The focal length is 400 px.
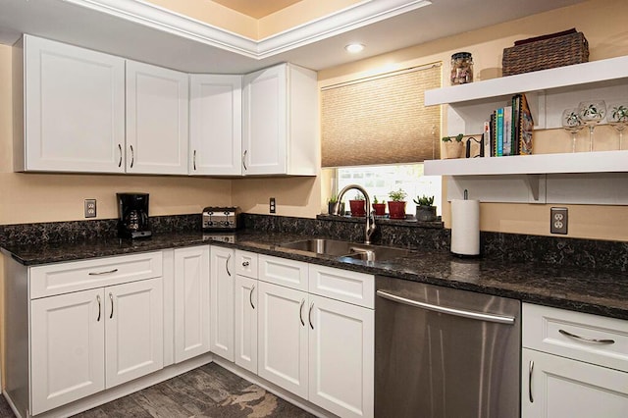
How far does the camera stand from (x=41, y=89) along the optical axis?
2.39m

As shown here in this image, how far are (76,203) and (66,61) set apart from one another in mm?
955

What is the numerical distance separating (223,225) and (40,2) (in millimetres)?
1899

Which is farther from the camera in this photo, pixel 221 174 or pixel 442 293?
pixel 221 174

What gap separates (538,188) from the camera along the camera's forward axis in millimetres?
2049

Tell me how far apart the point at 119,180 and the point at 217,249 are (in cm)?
96

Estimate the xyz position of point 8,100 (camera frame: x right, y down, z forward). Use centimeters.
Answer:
(-193, -68, 255)

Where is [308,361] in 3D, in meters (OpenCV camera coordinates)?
(-0.03, 0.86, 2.29)

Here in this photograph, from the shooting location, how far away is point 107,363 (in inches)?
95.8

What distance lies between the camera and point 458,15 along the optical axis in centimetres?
207

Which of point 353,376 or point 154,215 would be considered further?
point 154,215

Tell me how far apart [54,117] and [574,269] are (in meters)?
2.96

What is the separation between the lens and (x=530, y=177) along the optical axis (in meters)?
2.04

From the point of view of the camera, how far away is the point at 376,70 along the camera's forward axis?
8.95 ft

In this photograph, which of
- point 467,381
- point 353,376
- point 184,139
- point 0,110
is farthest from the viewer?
point 184,139

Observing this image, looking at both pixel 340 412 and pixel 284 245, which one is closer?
pixel 340 412

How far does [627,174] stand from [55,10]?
9.29ft

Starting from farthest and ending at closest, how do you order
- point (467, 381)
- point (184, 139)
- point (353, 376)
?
1. point (184, 139)
2. point (353, 376)
3. point (467, 381)

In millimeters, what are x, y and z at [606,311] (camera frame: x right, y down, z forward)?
(953, 334, 1314)

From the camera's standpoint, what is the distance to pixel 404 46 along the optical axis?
254 cm

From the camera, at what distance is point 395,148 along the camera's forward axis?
2.63 m

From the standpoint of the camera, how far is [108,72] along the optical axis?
267 cm

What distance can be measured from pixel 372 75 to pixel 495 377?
1.98m
